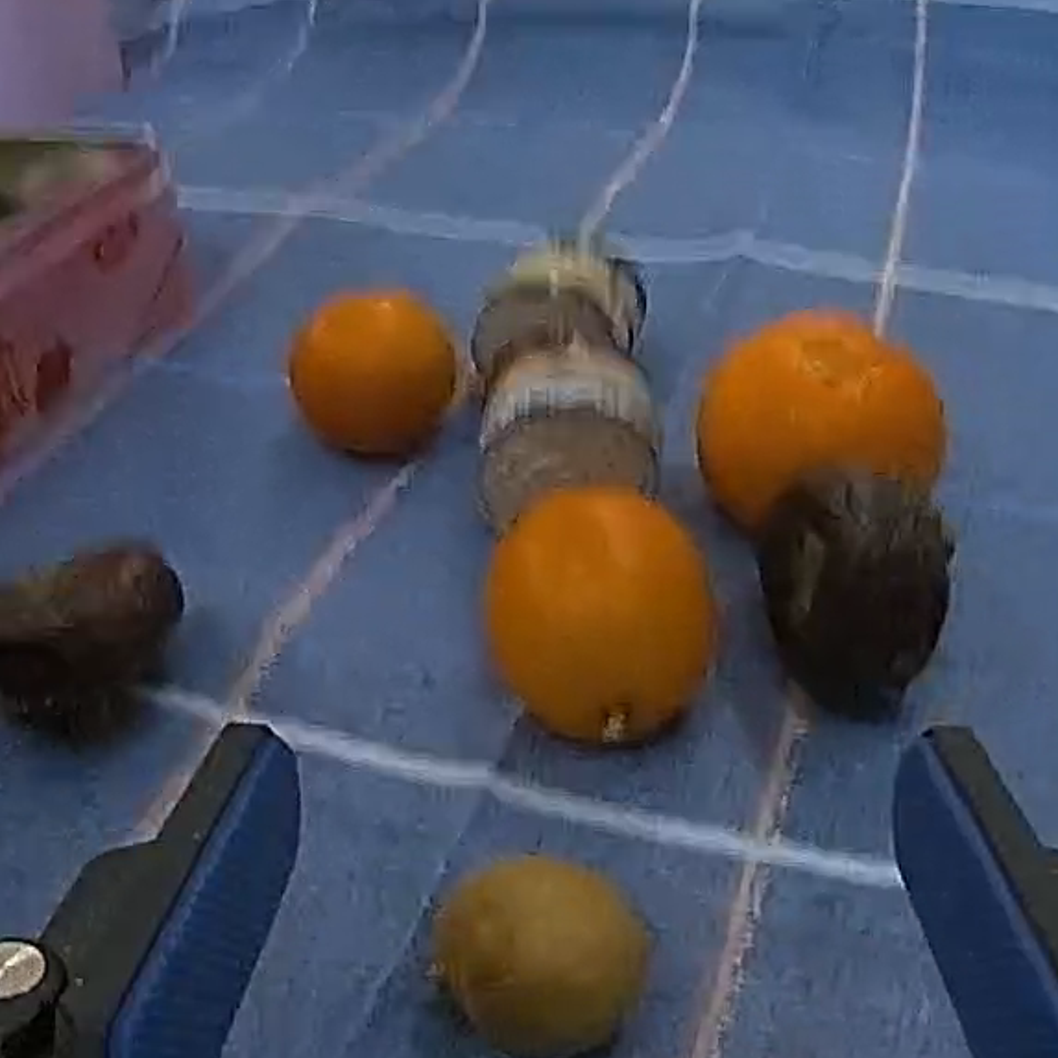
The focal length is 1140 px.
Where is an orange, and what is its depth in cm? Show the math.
Pixel: (601, 623)
Edge pixels: (600, 488), (600, 743)
Size in pixels = 743 - 488 = 255 px
Physical size: about 3.9 cm
Depth = focal length * physical size / size in pixels = 1140 * 3.9 / 255 = 17.4 cm
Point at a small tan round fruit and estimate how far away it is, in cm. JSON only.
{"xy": [540, 948], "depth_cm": 12.1}
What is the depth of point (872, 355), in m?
0.201
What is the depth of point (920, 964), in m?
0.137
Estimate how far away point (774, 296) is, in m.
0.289
